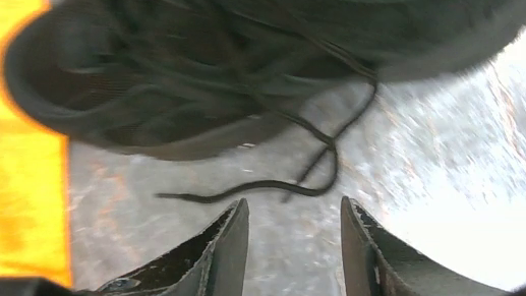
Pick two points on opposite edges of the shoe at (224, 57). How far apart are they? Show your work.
Real span ~ 24.4 cm
Edges: (5, 57), (487, 57)
Span in the image = 487 - 5 = 482 px
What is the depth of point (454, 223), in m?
0.219
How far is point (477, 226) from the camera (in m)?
0.216
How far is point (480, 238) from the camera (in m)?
0.216
